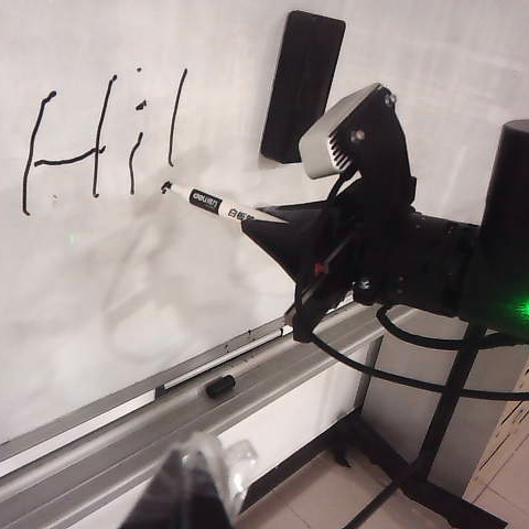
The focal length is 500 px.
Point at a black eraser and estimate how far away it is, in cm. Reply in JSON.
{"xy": [312, 41], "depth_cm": 41.9}
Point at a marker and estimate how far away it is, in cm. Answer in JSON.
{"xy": [226, 208], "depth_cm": 37.5}
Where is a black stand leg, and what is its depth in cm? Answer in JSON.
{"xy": [410, 476], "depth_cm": 155.9}
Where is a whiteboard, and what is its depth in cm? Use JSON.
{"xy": [13, 319], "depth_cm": 36.6}
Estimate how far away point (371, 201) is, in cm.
28.9
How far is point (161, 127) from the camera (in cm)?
37.8
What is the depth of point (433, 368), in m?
1.445
